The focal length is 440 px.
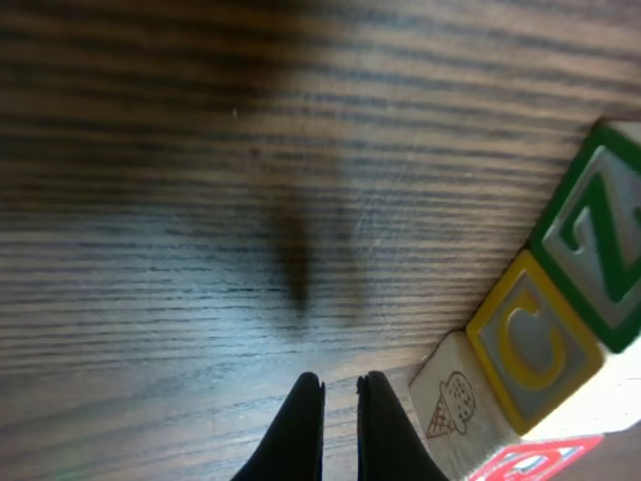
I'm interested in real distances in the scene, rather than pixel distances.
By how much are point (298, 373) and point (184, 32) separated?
8.3 cm

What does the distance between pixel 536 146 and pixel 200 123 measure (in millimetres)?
57

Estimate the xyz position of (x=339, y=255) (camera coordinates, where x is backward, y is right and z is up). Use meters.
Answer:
(-0.085, 0.004, -0.003)

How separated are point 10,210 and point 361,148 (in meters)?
0.06

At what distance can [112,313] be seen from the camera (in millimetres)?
85

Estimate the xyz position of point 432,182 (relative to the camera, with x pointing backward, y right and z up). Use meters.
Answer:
(-0.077, 0.020, 0.010)

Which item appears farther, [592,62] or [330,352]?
[330,352]

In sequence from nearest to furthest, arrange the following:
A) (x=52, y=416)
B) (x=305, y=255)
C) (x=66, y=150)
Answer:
1. (x=66, y=150)
2. (x=305, y=255)
3. (x=52, y=416)

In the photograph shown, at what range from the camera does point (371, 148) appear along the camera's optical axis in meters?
0.07

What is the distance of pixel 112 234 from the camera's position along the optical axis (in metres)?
0.07

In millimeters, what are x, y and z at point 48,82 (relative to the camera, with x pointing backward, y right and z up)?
(-56, -34, 20)

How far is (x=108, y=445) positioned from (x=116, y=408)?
0.065ft

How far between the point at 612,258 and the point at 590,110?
0.03m

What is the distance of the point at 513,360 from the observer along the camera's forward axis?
0.307ft

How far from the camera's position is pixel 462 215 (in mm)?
84

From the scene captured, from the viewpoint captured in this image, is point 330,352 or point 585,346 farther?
point 330,352

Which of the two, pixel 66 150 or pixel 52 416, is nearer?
pixel 66 150

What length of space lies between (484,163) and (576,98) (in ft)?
0.06

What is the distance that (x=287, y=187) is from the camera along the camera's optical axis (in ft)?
0.24

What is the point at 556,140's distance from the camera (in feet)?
0.25

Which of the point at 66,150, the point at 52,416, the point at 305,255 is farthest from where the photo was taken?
the point at 52,416

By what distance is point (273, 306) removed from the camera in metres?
0.09

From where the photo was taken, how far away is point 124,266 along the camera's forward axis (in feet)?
0.26
